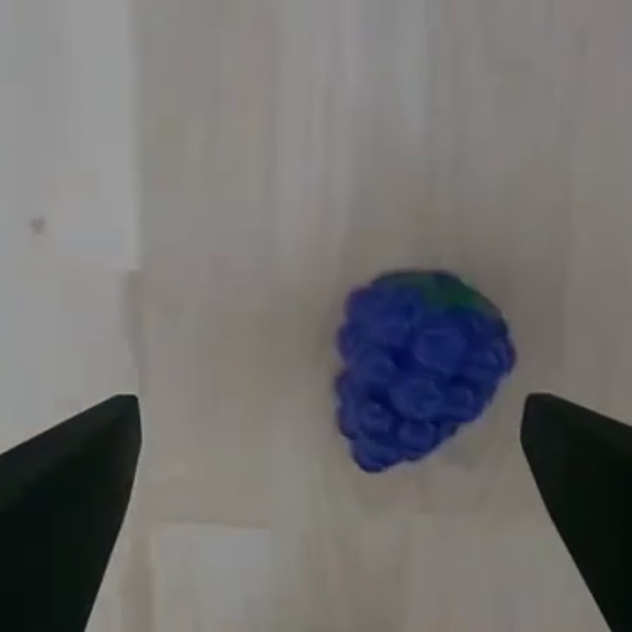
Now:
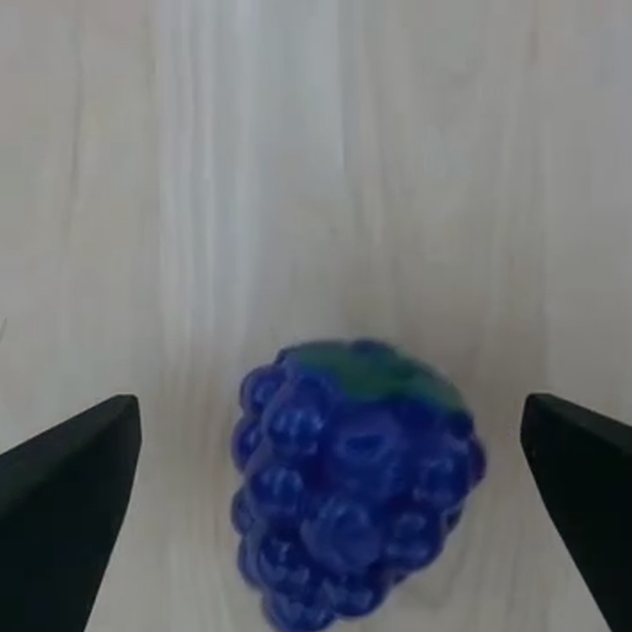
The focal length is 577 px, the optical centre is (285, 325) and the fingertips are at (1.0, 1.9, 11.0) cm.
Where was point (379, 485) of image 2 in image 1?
[442, 368]
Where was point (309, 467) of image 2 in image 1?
[396, 357]
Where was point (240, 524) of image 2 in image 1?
[341, 393]
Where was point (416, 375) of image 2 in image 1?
[470, 295]
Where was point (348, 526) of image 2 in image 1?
[423, 391]
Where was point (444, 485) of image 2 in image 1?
[487, 370]
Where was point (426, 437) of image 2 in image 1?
[475, 337]
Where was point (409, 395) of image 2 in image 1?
[464, 307]
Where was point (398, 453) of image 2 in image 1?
[455, 349]
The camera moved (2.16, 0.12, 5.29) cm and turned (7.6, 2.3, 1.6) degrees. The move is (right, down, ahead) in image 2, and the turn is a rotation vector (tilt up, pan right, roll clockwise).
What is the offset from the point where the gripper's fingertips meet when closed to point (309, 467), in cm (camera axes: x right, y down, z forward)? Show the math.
In image 1: (396, 357)
Lens distortion: small
Corrected for the turn = (396, 357) rotated by (-7.6, -2.3, -1.6) degrees = (376, 431)
Shift in x = 376 - 309 = 67 px
Pixels from centre = 376 - 285 = 91 px
Depth = (focal length × move right - pixels from centre × move ahead) / shift = (577 × 2.16 - 91 × 5.29) / 67 = (1246.32 - 481.39) / 67 = 764.93 / 67 = 11.4 cm
Right of the camera = (x - centre x) × depth / focal length = (309 - 285) × 11.4 / 577 = 0.5 cm
Down from the camera = (y - centre y) × depth / focal length = (467 - 325) × 11.4 / 577 = 2.8 cm
From the fingertips = (right, down, depth) - fingertips = (0.5, 2.8, 11.4) - (1.0, 1.9, 11.0) = (-0.5, 0.9, 0.4) cm
Would the fingertips close on that exact spot? maybe
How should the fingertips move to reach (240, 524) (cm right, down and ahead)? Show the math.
In image 1: (341, 393)
Lens distortion: small
Corrected for the turn = (341, 393) rotated by (-7.6, -2.3, -1.6) degrees = (322, 471)
Shift in x = 322 - 240 = 82 px
Pixels from centre = 322 - 285 = 37 px
Depth = (focal length × move right - pixels from centre × move ahead) / shift = (577 × 2.16 - 37 × 5.29) / 82 = (1246.32 - 195.73) / 82 = 1050.59 / 82 = 12.8 cm
Right of the camera = (x - centre x) × depth / focal length = (240 - 285) × 12.8 / 577 = -1.0 cm
Down from the camera = (y - centre y) × depth / focal length = (524 - 325) × 12.8 / 577 = 4.4 cm
From the fingertips = (right, down, depth) - fingertips = (-1.0, 4.4, 12.8) - (1.0, 1.9, 11.0) = (-2.0, 2.5, 1.8) cm
Would the fingertips close on that exact spot? no
